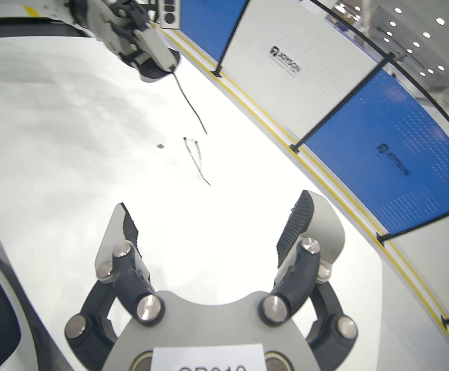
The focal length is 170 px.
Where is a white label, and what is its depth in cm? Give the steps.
Location: (208, 357)
Opposite edges: (152, 357), (264, 357)
Size in pixels = 264 − 152 = 112 px
Physical size ≈ 3.2 cm
Distance = focal length × physical size ÷ size in pixels = 170 × 3.2 ÷ 112 = 4.9 cm
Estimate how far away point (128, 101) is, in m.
0.349
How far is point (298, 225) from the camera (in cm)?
8.5
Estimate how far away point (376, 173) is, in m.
1.652
